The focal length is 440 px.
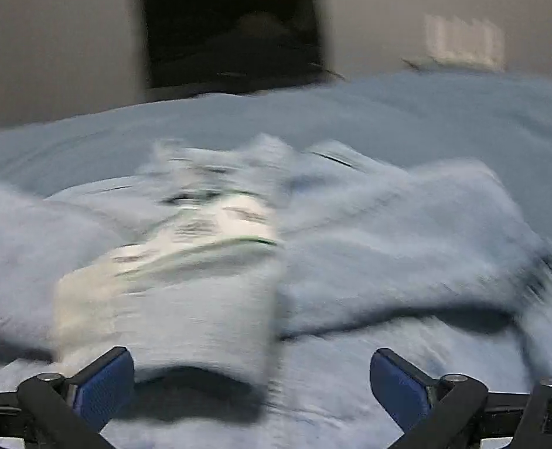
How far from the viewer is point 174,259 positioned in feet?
0.77

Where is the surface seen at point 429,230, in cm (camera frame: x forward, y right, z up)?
(25.5, 9.3, -0.3)

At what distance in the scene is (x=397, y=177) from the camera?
32.3 cm

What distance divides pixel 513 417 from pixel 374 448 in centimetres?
9.3

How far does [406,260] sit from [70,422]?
19.8 centimetres

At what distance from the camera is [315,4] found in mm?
1678

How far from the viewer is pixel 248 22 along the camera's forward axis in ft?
5.66

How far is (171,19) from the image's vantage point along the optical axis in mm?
1722

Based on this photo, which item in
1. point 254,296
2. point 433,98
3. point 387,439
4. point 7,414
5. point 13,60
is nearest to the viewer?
point 7,414

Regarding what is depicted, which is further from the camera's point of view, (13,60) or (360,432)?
(13,60)

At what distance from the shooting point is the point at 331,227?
0.28m

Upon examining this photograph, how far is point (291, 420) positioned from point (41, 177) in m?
0.35

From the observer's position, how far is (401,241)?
0.25m

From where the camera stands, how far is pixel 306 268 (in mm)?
236

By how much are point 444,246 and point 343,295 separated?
0.234 ft

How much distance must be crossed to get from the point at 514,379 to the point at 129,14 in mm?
2154

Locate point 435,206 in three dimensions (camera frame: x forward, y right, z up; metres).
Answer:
(0.279, 0.106, 0.013)

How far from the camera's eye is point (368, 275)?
226 millimetres

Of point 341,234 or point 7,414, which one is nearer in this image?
point 7,414

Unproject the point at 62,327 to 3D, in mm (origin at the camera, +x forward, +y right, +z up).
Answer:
(183, -99, -47)

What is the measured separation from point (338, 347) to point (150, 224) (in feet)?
0.50

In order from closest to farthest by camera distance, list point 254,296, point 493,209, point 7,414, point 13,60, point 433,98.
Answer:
point 7,414
point 254,296
point 493,209
point 433,98
point 13,60
